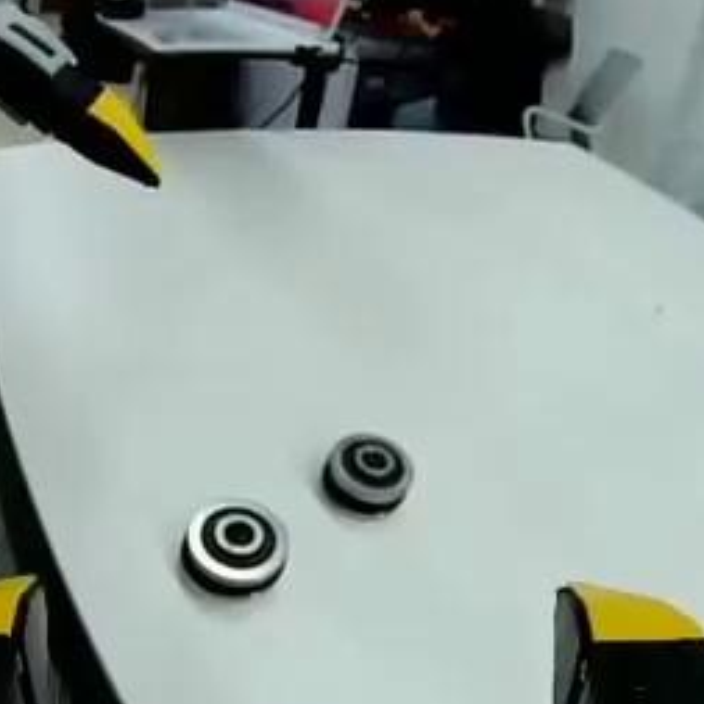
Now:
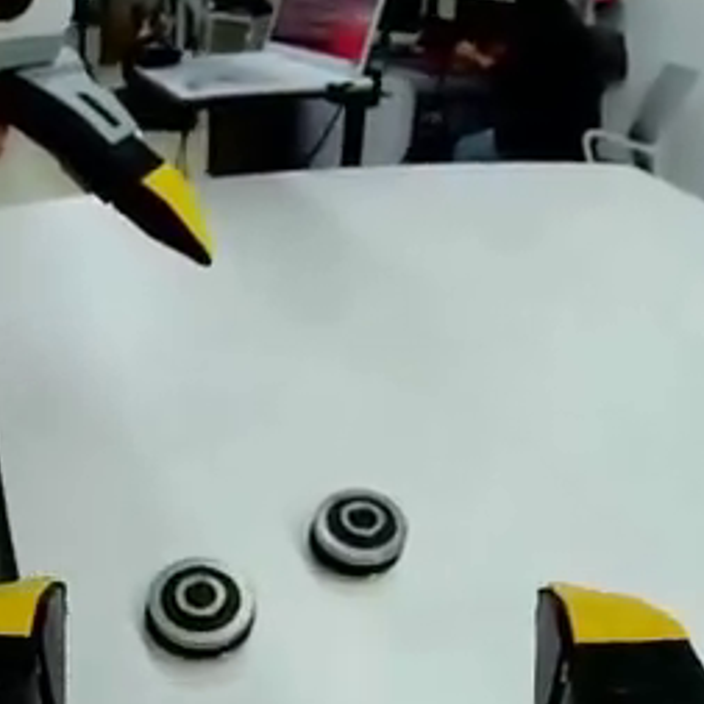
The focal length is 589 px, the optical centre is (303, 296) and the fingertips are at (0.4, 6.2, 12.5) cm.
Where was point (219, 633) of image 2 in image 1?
[257, 571]
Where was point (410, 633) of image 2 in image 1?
[422, 566]
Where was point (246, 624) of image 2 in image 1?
[280, 562]
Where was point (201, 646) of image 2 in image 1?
[242, 584]
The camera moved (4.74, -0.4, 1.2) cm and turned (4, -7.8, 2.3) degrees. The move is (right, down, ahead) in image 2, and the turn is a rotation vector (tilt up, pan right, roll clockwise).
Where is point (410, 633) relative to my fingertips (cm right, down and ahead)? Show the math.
Match in image 1: (422, 566)
Lens distortion: large, but it has little effect on this depth
With the camera's turn undone = (422, 566) rotated by (-4, 7.8, -2.3) degrees = (527, 623)
Disparity in x = 527 - 410 = 117 px
Pixels from centre = 527 - 303 = 224 px
Depth = (focal length · move right - pixels from centre · move ahead) / disparity = (589 · 4.74 - 224 · 1.2) / 117 = (2791.86 - 268.8) / 117 = 2523.06 / 117 = 21.6 cm
Right of the camera ≈ 4.5 cm
Down from the camera ≈ 14.2 cm
Offset = (right, down, depth) - fingertips = (4.5, 14.2, 21.6) - (0.4, 6.2, 12.5) = (4.1, 8.0, 9.1) cm
Would closing now pinch that exact spot? no
